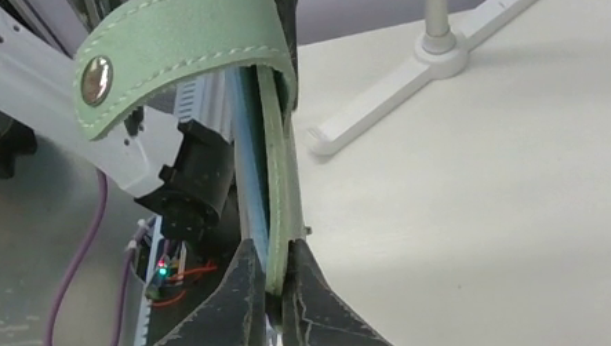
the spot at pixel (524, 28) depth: 675 mm
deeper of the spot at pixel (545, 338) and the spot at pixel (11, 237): the spot at pixel (11, 237)
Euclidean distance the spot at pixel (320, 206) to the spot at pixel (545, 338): 241 mm
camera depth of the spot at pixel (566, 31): 657 mm
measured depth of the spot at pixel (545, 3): 688 mm
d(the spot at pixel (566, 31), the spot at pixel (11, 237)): 676 mm
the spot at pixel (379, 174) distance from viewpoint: 614 mm
